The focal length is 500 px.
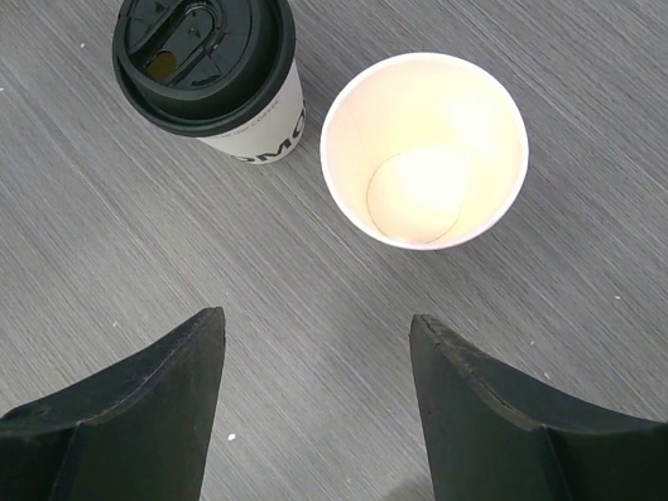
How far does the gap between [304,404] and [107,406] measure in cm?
25.8

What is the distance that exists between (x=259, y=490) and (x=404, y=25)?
1.066 feet

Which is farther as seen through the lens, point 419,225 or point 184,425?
point 419,225

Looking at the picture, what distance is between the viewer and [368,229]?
21.5cm

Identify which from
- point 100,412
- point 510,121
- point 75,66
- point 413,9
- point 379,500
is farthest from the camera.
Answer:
point 75,66

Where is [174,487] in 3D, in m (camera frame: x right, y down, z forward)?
(-0.032, 0.048, 0.098)

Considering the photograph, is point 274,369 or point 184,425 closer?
point 184,425

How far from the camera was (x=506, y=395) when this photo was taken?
0.083 m

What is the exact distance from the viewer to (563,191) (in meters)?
0.314

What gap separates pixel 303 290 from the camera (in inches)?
12.94

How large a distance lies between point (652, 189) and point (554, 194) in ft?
0.188

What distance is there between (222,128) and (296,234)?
0.114 m

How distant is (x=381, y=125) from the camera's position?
267 millimetres

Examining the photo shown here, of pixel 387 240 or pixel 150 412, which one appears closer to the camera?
pixel 150 412

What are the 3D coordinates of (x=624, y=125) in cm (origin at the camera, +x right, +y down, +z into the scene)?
(18.2, -7.8, 31.3)

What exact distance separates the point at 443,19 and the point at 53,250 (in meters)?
0.319

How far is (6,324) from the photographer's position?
0.354 m

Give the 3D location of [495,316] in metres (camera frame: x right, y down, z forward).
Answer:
(0.102, 0.041, 0.312)

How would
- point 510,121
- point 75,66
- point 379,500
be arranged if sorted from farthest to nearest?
point 75,66
point 379,500
point 510,121

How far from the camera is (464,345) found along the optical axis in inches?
4.43

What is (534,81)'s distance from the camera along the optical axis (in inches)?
12.70

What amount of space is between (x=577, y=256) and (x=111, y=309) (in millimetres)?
313

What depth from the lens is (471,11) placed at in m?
0.332
